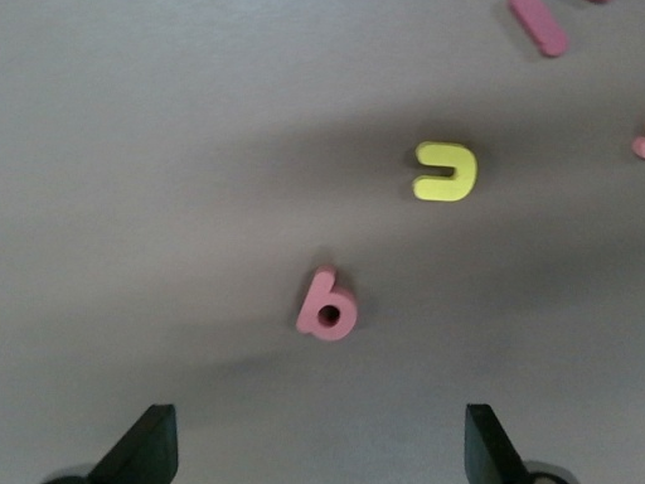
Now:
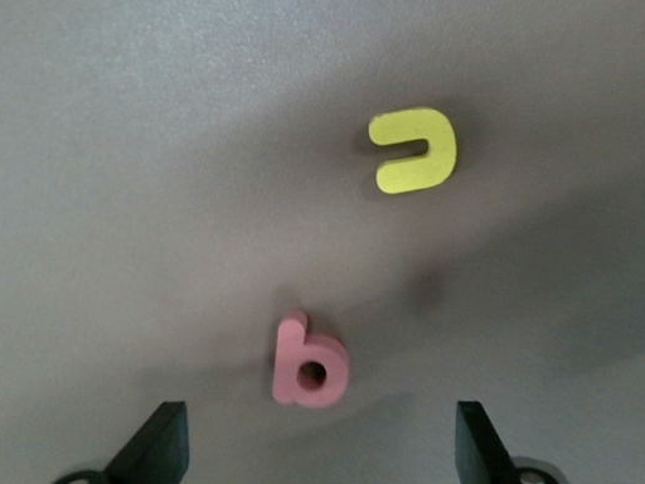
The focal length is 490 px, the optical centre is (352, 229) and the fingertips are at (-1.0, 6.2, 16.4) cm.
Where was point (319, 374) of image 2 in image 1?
[333, 315]
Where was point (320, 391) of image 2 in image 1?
[332, 328]
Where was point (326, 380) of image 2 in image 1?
[339, 321]
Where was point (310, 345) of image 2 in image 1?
[334, 294]
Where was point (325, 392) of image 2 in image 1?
[336, 330]
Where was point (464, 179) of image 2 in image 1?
[475, 200]
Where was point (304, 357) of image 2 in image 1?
[327, 301]
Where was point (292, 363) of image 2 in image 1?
[317, 304]
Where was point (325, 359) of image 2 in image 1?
[342, 306]
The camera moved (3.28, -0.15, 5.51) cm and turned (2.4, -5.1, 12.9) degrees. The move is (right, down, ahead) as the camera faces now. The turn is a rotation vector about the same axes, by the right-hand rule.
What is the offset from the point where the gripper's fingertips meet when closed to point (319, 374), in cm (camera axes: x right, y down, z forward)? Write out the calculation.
Match in image 1: (333, 315)
Lens distortion: small
With the camera's turn undone = (333, 315) rotated by (-2.4, 5.1, -12.9) degrees = (399, 334)
Shift in x = 399 - 319 = 80 px
Pixels from centre = 399 - 352 = 47 px
Depth = (focal length * move right - pixels from centre * move ahead) / shift = (490 * 3.28 - 47 * 5.51) / 80 = (1607.2 - 258.97) / 80 = 1348.23 / 80 = 16.9 cm
Right of the camera = (x - centre x) * depth / focal length = (319 - 352) * 16.9 / 490 = -1.1 cm
Down from the camera = (y - centre y) * depth / focal length = (374 - 229) * 16.9 / 490 = 5.0 cm
From the fingertips = (right, down, depth) - fingertips = (-1.1, 5.0, 16.9) - (-1.0, 6.2, 16.4) = (-0.1, -1.2, 0.5) cm
Would closing now pinch that exact spot? maybe
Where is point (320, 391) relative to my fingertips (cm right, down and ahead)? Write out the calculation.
Match in image 1: (332, 328)
Lens distortion: small
With the camera's turn undone = (332, 328) rotated by (-2.4, 5.1, -12.9) degrees = (401, 347)
Shift in x = 401 - 320 = 81 px
Pixels from centre = 401 - 352 = 49 px
Depth = (focal length * move right - pixels from centre * move ahead) / shift = (490 * 3.28 - 49 * 5.51) / 81 = (1607.2 - 269.99) / 81 = 1337.21 / 81 = 16.5 cm
Right of the camera = (x - centre x) * depth / focal length = (320 - 352) * 16.5 / 490 = -1.1 cm
Down from the camera = (y - centre y) * depth / focal length = (391 - 229) * 16.5 / 490 = 5.5 cm
From the fingertips = (right, down, depth) - fingertips = (-1.1, 5.5, 16.5) - (-1.0, 6.2, 16.4) = (-0.1, -0.7, 0.1) cm
Would closing now pinch that exact spot? yes
